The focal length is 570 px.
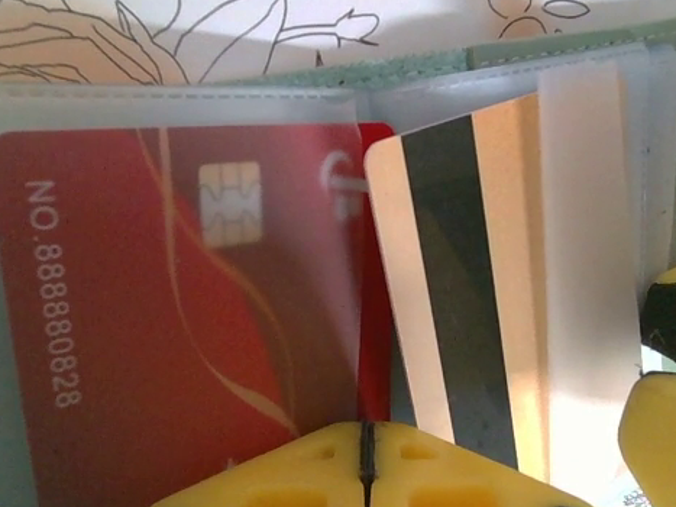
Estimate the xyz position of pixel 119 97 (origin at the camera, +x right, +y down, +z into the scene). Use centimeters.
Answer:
(-2.8, -2.0, 7.2)

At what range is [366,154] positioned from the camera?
0.08m

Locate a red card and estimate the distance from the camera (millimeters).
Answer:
(148,329), 72 millimeters

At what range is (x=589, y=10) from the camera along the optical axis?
0.10m

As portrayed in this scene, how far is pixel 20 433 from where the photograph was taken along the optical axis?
6.8 centimetres

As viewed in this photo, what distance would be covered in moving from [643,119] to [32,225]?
4.20 inches

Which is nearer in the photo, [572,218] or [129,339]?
[129,339]

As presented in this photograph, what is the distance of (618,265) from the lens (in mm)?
103

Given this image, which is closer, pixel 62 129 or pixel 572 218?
pixel 62 129

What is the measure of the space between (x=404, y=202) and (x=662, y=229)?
67 mm

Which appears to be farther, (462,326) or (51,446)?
(462,326)

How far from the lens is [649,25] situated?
0.11m

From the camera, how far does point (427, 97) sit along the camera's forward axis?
0.09 metres

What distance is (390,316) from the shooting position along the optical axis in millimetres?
92

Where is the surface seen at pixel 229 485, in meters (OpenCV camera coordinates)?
(-0.013, 0.028, 0.070)

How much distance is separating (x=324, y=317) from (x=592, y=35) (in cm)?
7.6

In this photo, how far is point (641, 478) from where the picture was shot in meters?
0.09
